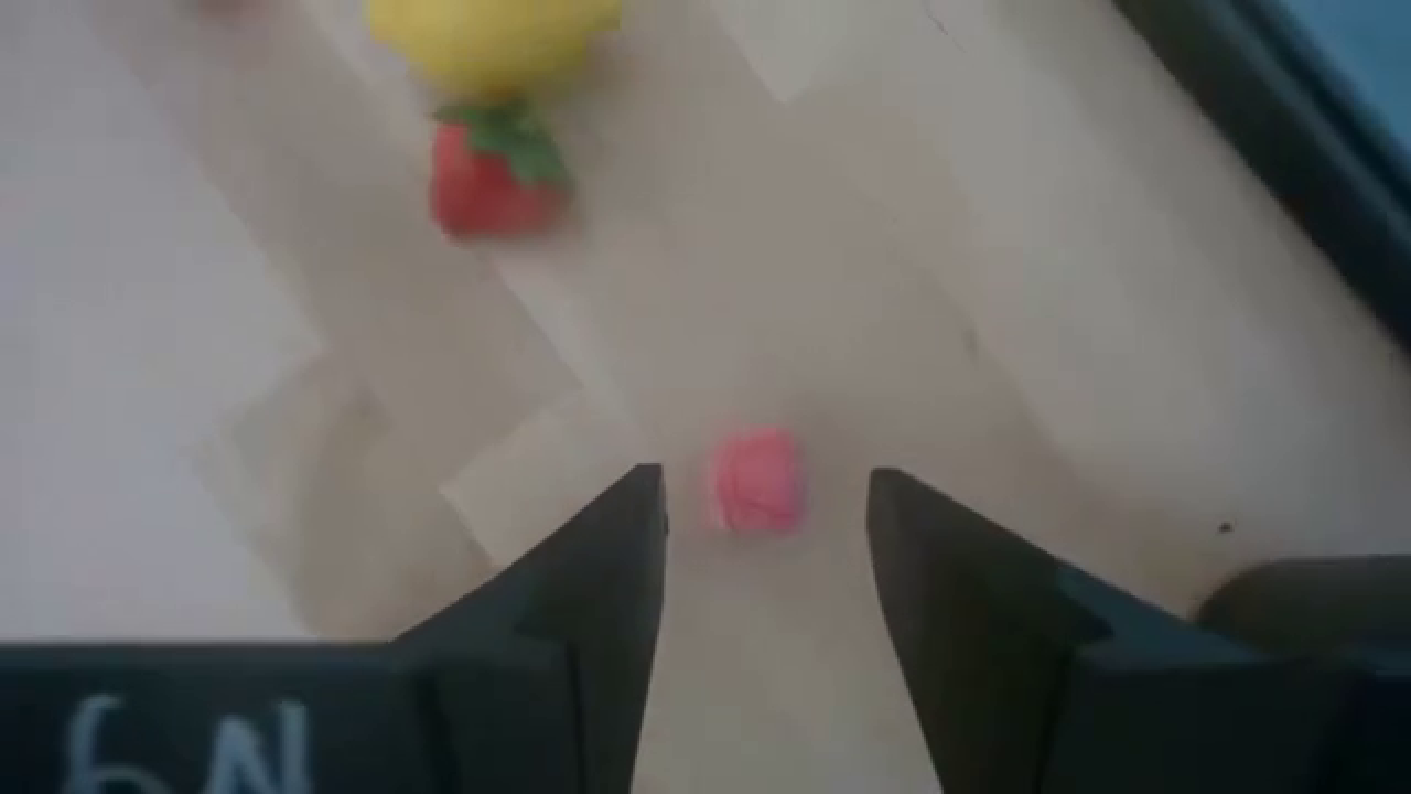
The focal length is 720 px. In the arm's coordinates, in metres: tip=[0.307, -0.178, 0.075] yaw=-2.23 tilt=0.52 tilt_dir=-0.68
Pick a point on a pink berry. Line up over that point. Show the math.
Pink berry: at (755, 479)
Going straight down, the gripper lands at: (738, 515)
Offset right in the image: about 0.004 m
Offset up in the image: about 0.009 m
Image right, in the arm's axes = (cos(yaw), sin(yaw)) = (cos(-2.23), sin(-2.23)) = (-0.612, -0.790)
Image up, in the arm's axes = (-sin(yaw), cos(yaw)) = (0.790, -0.612)
Move = offset right * image right + offset up * image up = 0.004 * (-0.612, -0.790) + 0.009 * (0.790, -0.612) = (0.005, -0.009) m
Goal = tip + move = (0.307, -0.178) + (0.005, -0.009) = (0.312, -0.187) m
Distance to move = sqrt(0.005^2 + (-0.009)^2) = 0.010 m
Lined up already (within 0.02 m)? 0.010 < 0.02, so yes
